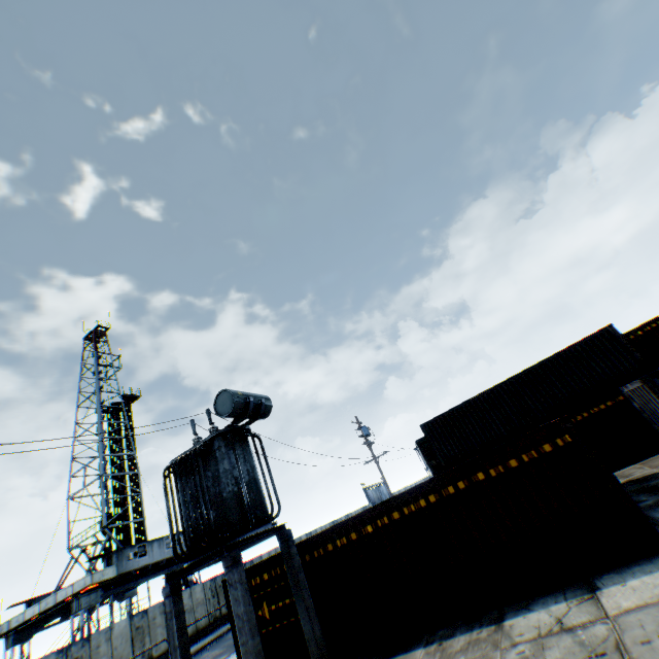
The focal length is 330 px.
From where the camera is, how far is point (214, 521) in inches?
350

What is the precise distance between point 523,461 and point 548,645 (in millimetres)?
3648

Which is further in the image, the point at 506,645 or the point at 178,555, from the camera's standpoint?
the point at 178,555

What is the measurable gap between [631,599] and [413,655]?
15.2 feet

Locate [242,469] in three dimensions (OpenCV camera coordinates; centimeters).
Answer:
(-244, 392, 925)

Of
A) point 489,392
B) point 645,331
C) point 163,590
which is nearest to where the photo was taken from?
point 163,590

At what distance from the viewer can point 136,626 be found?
21938 millimetres

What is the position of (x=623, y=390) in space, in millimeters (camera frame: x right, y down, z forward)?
(11724, 2443, 13141)

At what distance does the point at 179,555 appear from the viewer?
8.57 metres

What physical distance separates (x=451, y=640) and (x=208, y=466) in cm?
721

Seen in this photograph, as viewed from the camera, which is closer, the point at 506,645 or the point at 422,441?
the point at 506,645

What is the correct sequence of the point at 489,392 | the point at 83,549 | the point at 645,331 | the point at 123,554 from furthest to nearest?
the point at 83,549
the point at 123,554
the point at 645,331
the point at 489,392

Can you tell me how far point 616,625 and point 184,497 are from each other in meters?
9.30

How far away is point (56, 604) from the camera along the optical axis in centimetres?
2523

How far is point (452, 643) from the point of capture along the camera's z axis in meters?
7.23

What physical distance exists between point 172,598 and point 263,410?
4.99 meters

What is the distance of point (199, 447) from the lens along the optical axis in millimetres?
9227

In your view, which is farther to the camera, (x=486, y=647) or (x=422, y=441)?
(x=422, y=441)

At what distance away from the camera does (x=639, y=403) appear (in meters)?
12.5

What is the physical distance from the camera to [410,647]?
26.1ft

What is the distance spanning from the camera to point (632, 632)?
5055 millimetres

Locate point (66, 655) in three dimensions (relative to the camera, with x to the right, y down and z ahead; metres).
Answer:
(-14.88, 18.44, 18.64)

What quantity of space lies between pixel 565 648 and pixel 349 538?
5.73m
